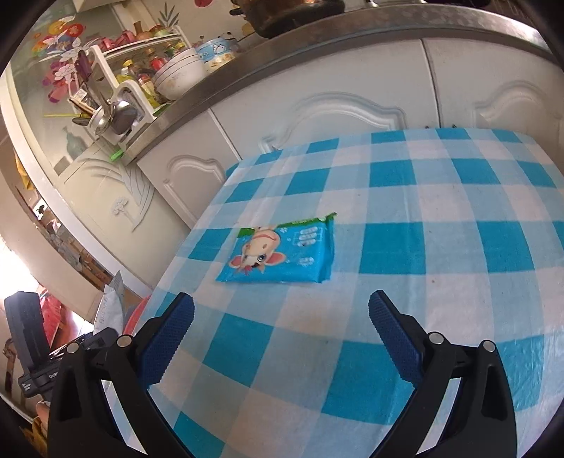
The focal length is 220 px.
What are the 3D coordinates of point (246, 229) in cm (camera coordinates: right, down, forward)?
(-4.4, -0.4, 25.5)

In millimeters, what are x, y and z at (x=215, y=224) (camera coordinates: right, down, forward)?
(-101, -12, 314)

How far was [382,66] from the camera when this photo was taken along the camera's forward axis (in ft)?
0.750

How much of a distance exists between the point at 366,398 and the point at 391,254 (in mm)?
114

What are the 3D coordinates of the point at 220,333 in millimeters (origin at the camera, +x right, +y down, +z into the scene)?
(-58, 92, 179)

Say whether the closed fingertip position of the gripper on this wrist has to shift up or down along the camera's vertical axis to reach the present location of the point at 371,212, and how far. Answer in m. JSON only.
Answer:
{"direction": "up", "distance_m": 0.058}

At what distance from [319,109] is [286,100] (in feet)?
0.193

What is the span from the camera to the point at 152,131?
0.438m

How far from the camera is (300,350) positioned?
142 mm

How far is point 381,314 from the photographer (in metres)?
0.094

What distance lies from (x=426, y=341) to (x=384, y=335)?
2.7cm

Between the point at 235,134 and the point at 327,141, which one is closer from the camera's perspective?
the point at 327,141

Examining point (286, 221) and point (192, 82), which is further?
point (192, 82)

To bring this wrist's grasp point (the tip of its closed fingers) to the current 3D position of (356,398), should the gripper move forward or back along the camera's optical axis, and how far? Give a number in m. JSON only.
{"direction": "back", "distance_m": 0.027}

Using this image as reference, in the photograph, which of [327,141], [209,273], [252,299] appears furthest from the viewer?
[327,141]

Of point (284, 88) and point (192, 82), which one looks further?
point (192, 82)

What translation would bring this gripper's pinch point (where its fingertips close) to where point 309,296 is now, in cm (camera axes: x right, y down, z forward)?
(2.0, 1.5, 4.2)

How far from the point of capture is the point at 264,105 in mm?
346

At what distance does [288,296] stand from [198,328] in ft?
0.330

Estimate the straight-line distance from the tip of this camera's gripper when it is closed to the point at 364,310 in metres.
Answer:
0.063

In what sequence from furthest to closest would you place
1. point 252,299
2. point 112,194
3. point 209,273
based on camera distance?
1. point 112,194
2. point 209,273
3. point 252,299

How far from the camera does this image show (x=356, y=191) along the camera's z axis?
235 mm

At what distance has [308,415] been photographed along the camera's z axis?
0.104 m

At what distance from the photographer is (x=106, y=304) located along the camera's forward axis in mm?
153

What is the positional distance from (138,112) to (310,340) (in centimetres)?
64.7

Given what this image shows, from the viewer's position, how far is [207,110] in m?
0.380

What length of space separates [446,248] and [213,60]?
643 mm
